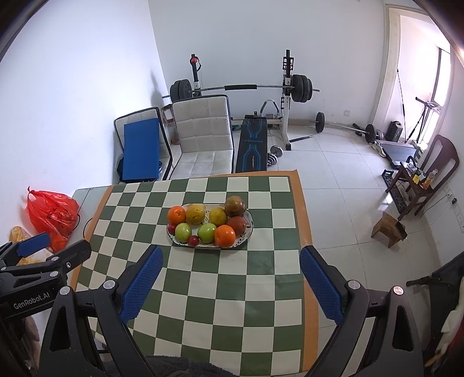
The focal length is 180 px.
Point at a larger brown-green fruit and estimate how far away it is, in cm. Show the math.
Position in the image: (234, 206)
Edge pixels: (233, 196), (236, 216)
Apparent size = sqrt((236 - 233)^2 + (216 - 196)^2) = 20 px
Physical size: about 6.1 cm
Depth = focal length * physical size / apparent size = 180 * 6.1 / 20 = 54.9 cm
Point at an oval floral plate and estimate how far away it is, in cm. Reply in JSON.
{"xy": [208, 206], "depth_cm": 60.2}
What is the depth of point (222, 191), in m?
0.664
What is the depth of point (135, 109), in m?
1.380
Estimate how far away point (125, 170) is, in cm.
114.4
